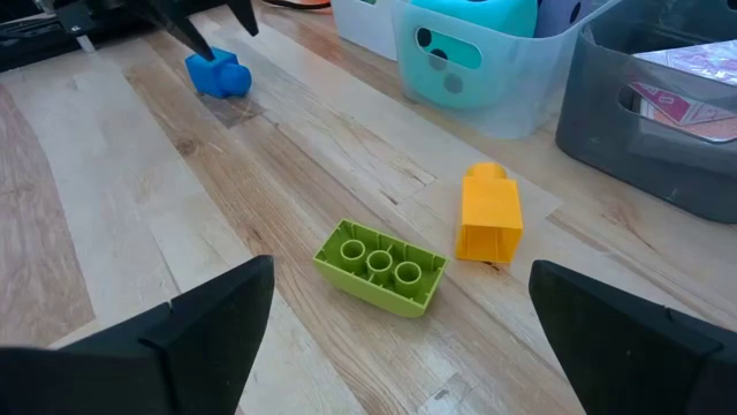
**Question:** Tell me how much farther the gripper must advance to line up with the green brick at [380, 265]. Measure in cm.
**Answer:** 8 cm

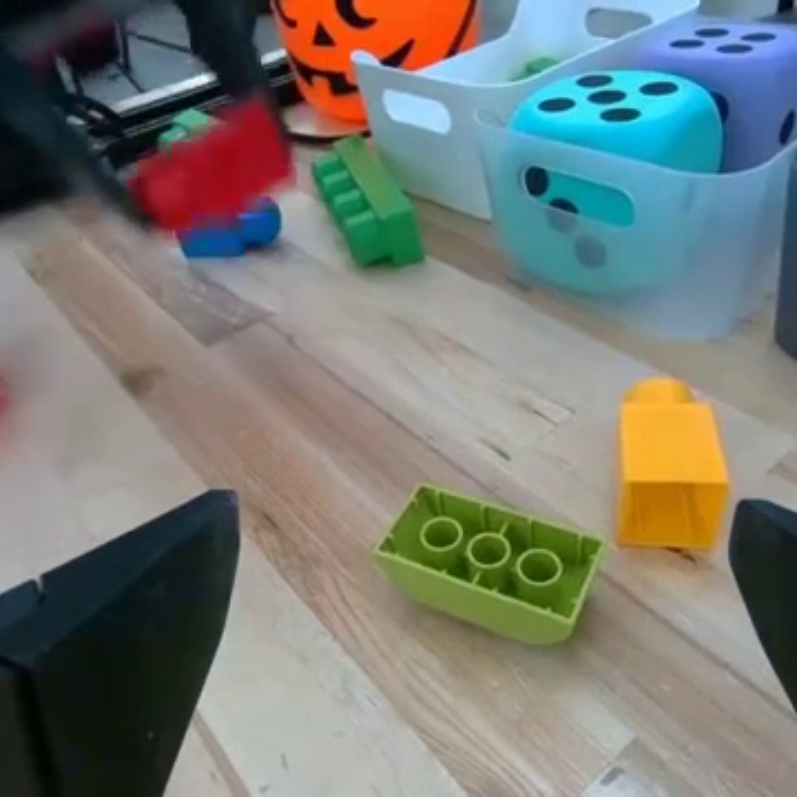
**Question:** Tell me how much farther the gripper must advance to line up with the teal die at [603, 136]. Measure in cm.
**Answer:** 23 cm

